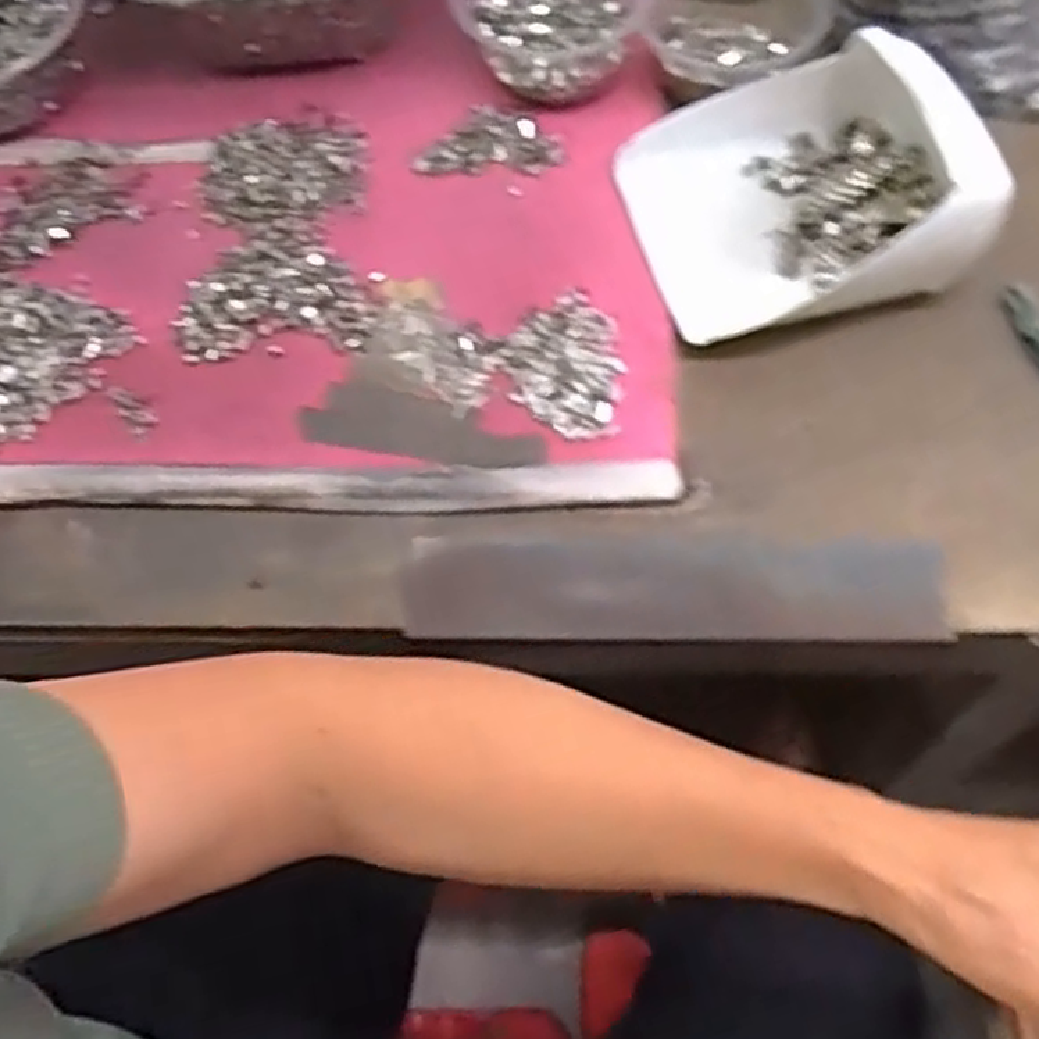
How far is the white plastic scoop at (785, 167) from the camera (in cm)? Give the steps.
Endpoints: (649, 269), (984, 124)
True size: about 19.8 cm
Apparent size = sqrt((984 - 649)^2 + (269 - 124)^2) = 365 px
Focal length: about 1040 px
Distance from the camera = focal length * true size / apparent size = 1040 * 19.8 / 365 = 56.4 cm
